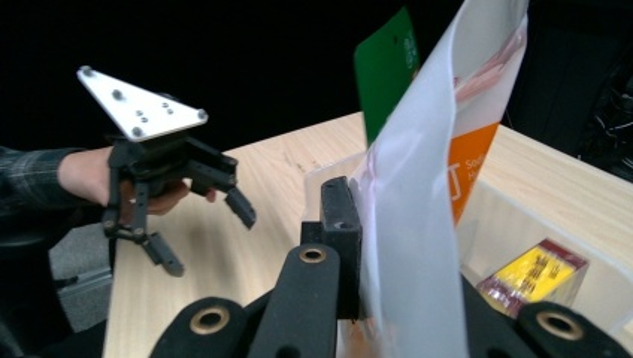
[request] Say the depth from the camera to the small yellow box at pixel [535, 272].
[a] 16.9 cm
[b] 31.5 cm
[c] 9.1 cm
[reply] a
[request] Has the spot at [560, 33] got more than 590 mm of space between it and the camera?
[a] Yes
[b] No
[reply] a
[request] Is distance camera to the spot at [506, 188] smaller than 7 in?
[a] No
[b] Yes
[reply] a
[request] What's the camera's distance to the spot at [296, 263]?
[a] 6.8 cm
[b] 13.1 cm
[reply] a
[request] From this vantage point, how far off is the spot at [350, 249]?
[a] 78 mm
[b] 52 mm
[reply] a
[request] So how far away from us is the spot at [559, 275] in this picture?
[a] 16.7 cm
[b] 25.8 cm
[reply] a
